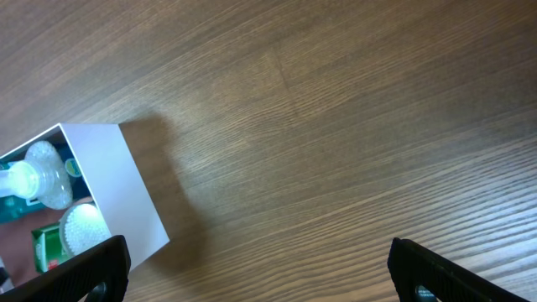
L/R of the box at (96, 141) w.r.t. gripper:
Left.
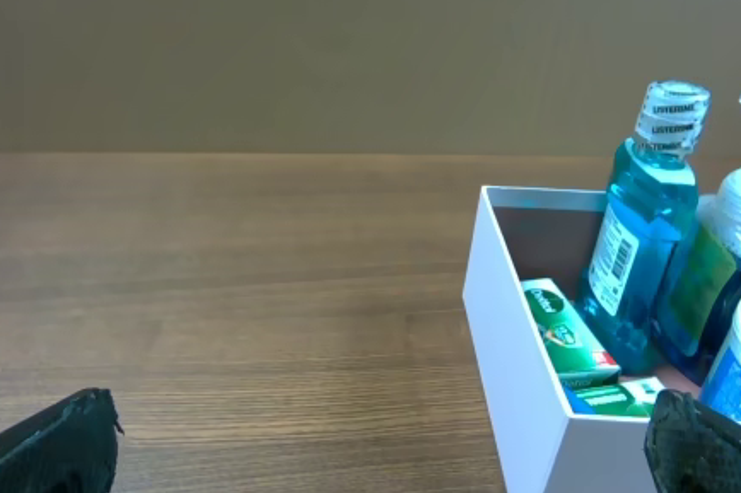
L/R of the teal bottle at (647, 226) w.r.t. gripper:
Right.
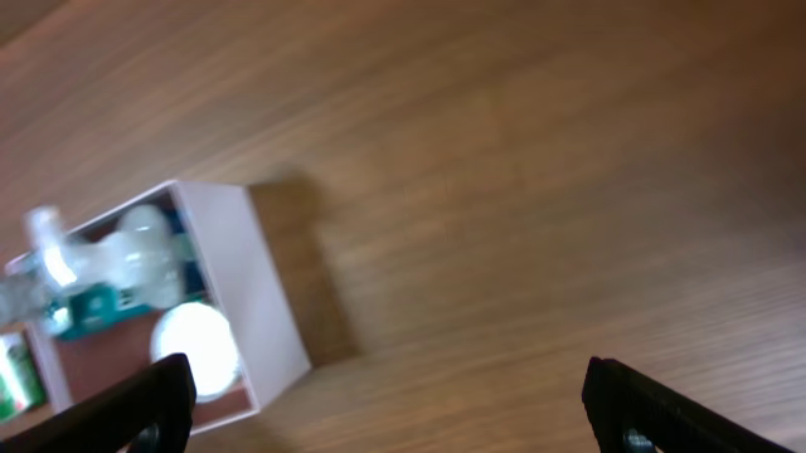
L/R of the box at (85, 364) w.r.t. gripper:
Left.
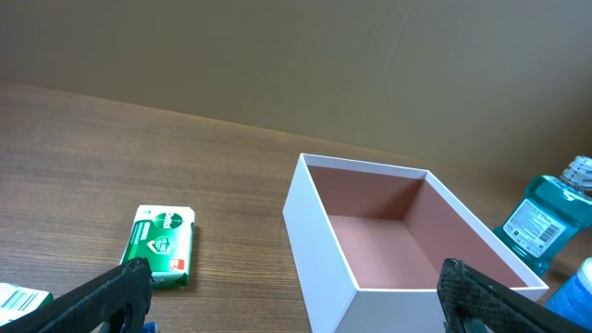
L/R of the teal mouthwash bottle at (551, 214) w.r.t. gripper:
Right.
